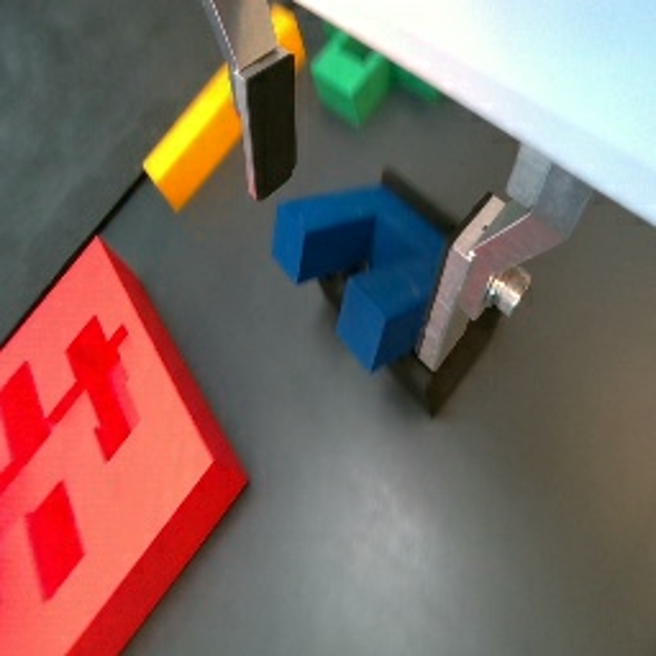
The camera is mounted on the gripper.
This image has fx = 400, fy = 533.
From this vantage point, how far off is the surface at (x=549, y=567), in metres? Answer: 0.227 metres, roughly.
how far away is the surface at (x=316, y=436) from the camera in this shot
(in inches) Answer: Around 11.8 inches.
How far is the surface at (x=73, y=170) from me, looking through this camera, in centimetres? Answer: The depth is 45.2 centimetres.
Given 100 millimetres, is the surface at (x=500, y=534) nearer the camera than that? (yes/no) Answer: No.
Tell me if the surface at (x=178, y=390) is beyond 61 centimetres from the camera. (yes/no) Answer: No.
